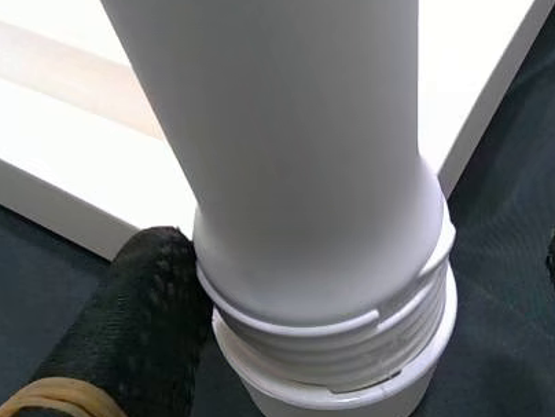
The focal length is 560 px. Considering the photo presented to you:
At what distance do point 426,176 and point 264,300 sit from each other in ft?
0.090

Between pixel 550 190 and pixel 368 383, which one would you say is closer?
pixel 368 383

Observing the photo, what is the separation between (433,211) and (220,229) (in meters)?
0.029

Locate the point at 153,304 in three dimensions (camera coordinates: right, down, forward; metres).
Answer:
(-0.017, 0.013, 0.076)

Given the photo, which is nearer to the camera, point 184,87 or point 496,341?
point 184,87

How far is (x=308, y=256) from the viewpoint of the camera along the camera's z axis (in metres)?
0.069

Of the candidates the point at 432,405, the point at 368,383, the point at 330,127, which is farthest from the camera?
the point at 432,405

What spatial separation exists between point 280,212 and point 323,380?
1.41 inches

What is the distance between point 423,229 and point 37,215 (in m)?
0.131

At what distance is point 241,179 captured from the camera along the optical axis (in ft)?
0.207

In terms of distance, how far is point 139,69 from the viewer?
62mm

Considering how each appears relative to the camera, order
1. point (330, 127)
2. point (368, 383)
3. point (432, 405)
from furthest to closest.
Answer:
point (432, 405), point (368, 383), point (330, 127)

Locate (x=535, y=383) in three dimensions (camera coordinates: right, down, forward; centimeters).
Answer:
(6.1, 4.1, 12.4)

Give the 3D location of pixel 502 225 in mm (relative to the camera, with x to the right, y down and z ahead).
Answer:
(66, 5, 156)

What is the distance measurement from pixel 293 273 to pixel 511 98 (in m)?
0.157

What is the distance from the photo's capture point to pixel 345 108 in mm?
56

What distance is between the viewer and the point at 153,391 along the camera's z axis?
6.8 centimetres

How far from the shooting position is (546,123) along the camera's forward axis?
18.5cm

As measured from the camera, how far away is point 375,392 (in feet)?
0.293

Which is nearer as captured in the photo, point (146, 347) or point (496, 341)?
point (146, 347)

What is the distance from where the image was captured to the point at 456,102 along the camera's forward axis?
0.142 metres

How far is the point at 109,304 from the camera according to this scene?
74 millimetres
